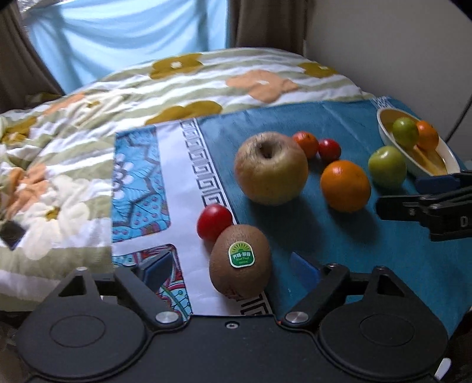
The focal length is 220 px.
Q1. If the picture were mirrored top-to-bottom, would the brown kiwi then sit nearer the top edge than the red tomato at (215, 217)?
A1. yes

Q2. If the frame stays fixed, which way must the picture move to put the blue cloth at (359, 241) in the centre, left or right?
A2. left

